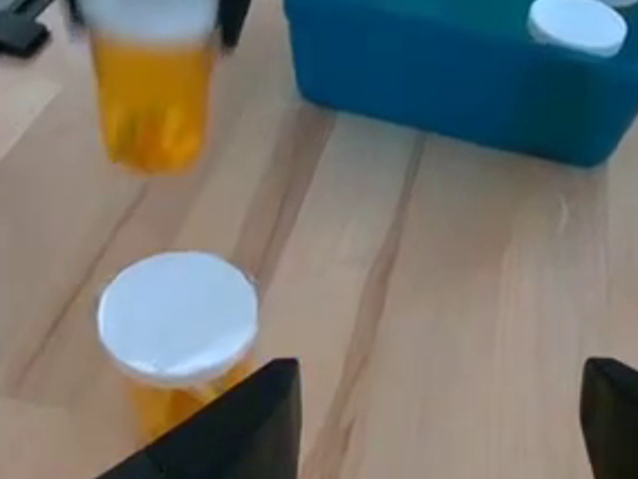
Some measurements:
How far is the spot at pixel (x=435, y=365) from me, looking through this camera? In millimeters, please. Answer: Around 279mm
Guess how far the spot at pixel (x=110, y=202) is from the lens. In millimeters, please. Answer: Around 330mm
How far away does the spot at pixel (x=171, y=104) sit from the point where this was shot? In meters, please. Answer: Around 0.245m
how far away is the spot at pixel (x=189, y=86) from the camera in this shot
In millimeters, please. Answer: Around 244mm
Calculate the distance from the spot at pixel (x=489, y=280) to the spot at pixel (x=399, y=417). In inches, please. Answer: Around 3.1in
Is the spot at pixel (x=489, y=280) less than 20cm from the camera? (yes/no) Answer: No
